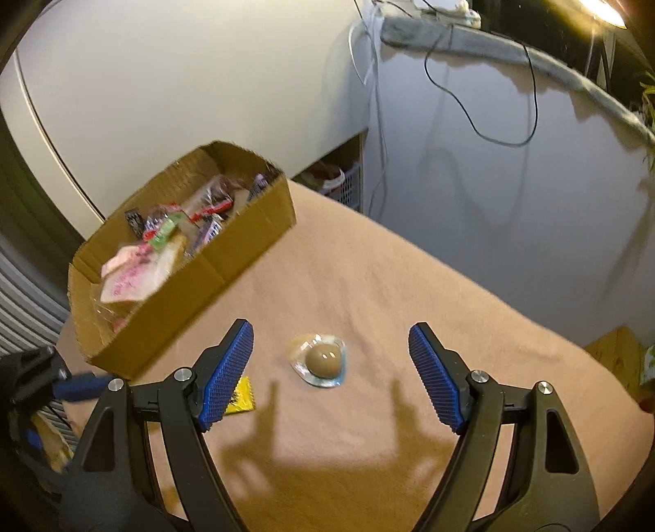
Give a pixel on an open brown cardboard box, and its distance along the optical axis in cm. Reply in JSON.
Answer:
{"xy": [246, 242], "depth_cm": 21.5}

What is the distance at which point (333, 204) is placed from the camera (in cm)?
27.2

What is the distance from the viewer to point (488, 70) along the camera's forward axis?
297 mm

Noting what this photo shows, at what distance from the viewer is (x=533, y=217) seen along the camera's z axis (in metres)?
0.436

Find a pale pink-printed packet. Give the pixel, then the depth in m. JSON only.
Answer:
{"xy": [131, 278], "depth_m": 0.184}

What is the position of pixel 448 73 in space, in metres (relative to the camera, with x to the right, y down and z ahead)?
(0.242, -0.376, 0.362)

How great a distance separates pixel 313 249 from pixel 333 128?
41.2 centimetres

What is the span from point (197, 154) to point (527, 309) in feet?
3.027

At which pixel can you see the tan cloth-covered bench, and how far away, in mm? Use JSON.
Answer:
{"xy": [389, 287], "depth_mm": 210}

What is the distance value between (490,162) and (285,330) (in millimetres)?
537

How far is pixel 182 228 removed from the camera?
228mm

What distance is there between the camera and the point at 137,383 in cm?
17.0

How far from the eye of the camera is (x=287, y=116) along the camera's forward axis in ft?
1.364

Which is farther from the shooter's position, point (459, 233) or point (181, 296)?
point (459, 233)

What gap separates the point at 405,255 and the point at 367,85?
507mm

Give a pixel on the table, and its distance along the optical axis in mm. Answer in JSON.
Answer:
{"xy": [369, 287], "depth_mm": 212}

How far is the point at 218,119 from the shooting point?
12.57 inches

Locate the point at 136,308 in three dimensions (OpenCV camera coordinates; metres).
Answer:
(-0.146, 0.037, 0.148)

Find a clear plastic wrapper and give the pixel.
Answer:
(321, 360)

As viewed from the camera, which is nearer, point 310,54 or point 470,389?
point 470,389

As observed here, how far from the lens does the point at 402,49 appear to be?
1.254ft

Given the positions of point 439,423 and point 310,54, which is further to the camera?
point 310,54
